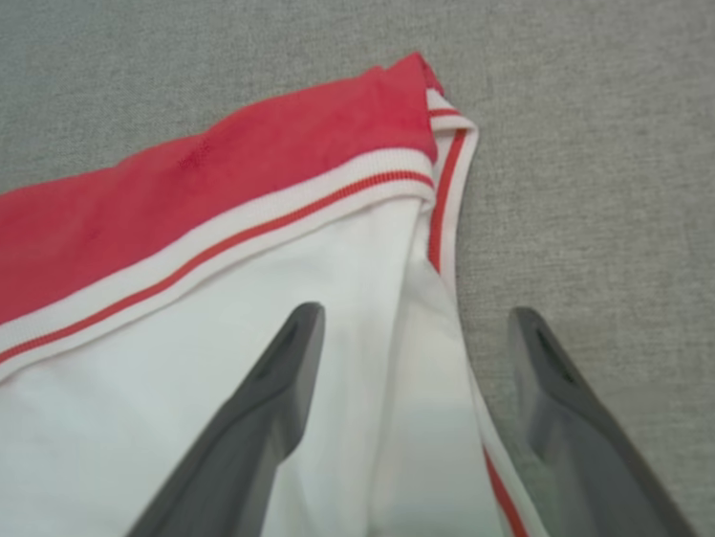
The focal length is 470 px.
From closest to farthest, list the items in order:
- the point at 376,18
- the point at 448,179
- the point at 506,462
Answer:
the point at 506,462 → the point at 448,179 → the point at 376,18

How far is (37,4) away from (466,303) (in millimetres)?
266

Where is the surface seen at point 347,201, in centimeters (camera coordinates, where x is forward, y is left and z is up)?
(13.6, 0.3, 1.9)

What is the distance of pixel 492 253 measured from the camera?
136mm

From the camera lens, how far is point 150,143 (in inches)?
7.43

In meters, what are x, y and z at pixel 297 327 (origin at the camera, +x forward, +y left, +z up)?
(0.097, 0.012, -0.012)

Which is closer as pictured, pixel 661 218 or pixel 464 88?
pixel 661 218

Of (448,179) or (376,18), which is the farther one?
(376,18)

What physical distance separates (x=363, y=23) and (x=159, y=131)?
0.285 ft

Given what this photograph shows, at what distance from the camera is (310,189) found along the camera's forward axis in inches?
5.65

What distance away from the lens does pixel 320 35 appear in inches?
7.23

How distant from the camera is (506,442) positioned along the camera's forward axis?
11.9 cm

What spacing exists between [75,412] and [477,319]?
12.2cm

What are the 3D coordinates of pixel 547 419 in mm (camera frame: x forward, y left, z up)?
(77, -33, -26)

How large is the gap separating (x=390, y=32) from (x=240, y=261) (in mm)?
100

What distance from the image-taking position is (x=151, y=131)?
0.626 ft

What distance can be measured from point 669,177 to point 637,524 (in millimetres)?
109

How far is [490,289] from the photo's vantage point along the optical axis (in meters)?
0.133

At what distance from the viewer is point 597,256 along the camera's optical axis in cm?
12.7

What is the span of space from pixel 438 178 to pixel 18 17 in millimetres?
244

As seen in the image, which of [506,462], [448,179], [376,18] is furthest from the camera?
[376,18]

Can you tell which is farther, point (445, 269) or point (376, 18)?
point (376, 18)

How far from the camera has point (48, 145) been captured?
0.677 feet
